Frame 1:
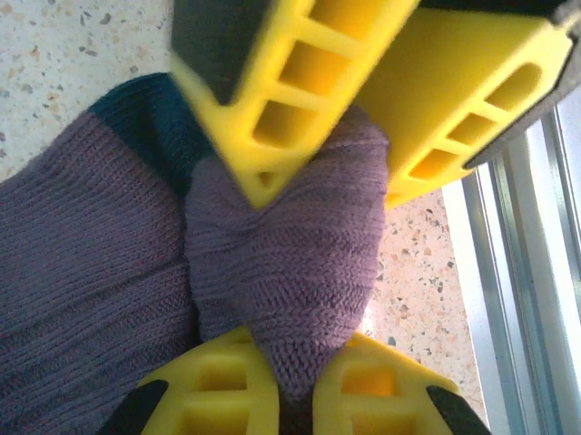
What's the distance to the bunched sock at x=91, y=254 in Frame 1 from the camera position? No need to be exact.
9 centimetres

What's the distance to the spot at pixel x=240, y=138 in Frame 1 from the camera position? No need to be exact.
6 centimetres

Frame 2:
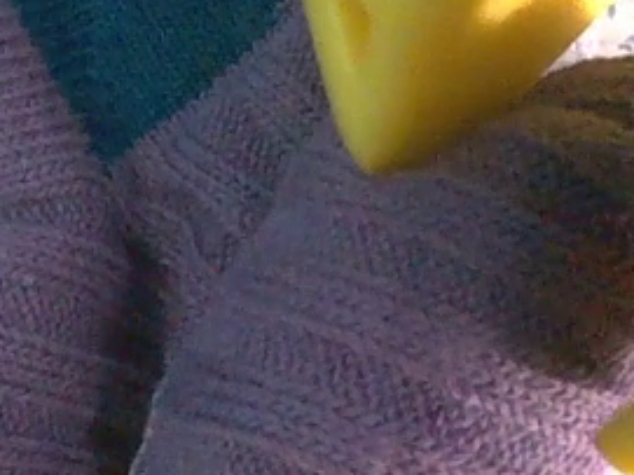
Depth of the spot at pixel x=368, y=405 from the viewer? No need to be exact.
7 centimetres

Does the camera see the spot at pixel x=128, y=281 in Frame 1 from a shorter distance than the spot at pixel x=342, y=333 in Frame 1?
no

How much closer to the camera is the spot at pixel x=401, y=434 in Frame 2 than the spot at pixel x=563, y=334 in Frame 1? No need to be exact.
8 centimetres

